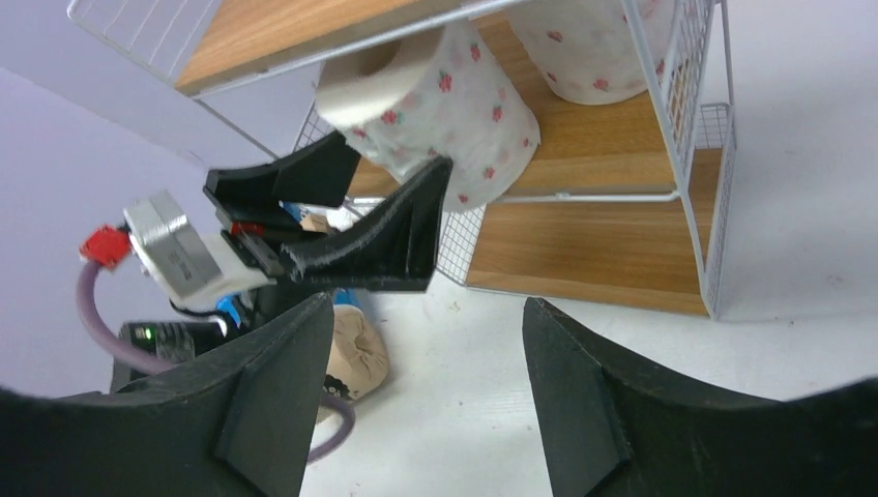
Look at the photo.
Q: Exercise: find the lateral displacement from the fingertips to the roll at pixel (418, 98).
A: 0.6 cm left
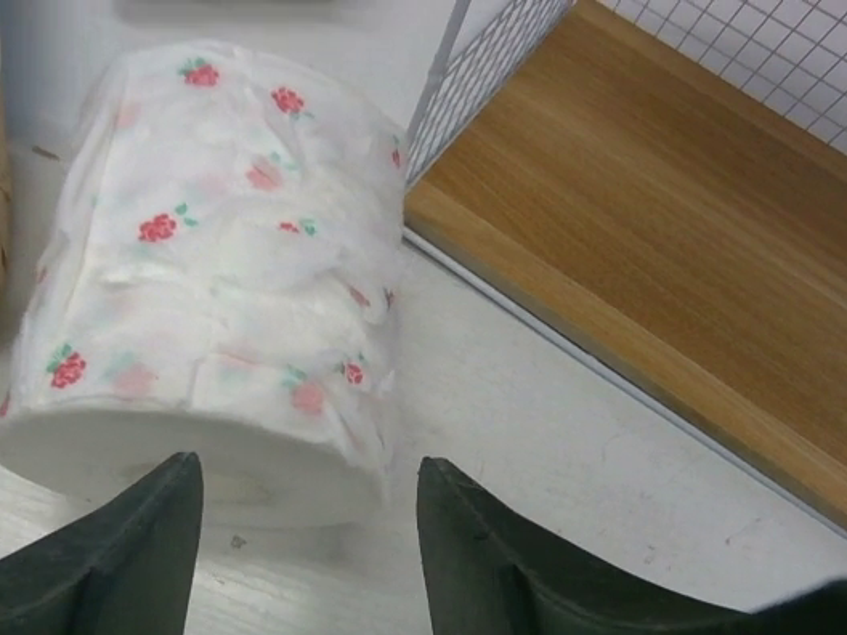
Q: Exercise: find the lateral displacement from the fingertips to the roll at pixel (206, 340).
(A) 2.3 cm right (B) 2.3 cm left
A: (B) 2.3 cm left
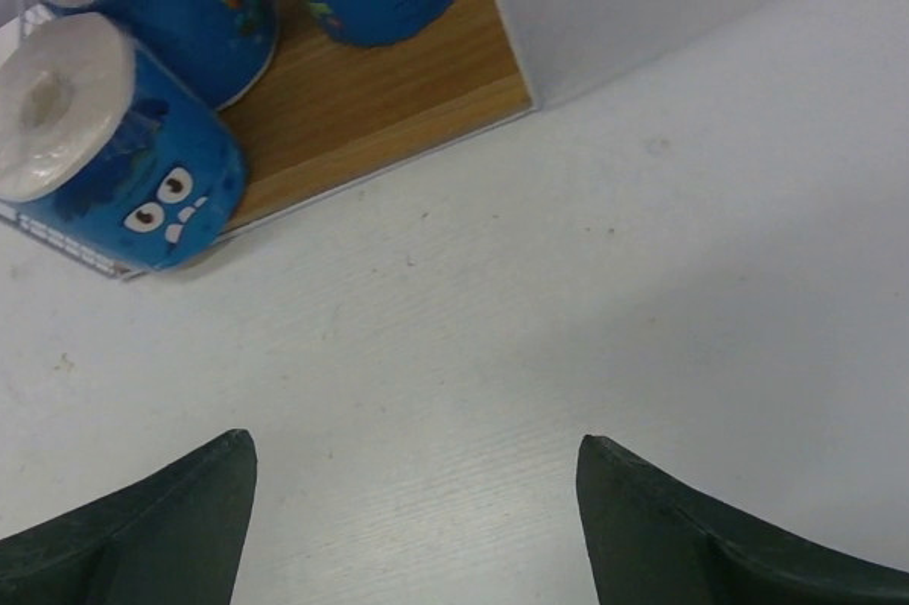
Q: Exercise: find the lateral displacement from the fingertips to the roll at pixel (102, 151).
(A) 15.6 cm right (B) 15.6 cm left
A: (B) 15.6 cm left
